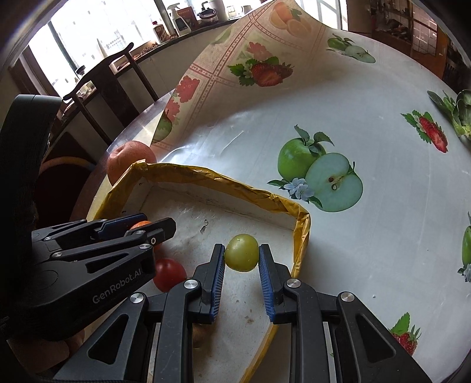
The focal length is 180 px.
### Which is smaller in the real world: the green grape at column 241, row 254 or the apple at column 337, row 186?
the green grape

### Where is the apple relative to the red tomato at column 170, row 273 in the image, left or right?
right

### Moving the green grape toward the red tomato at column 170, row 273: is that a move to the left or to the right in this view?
left

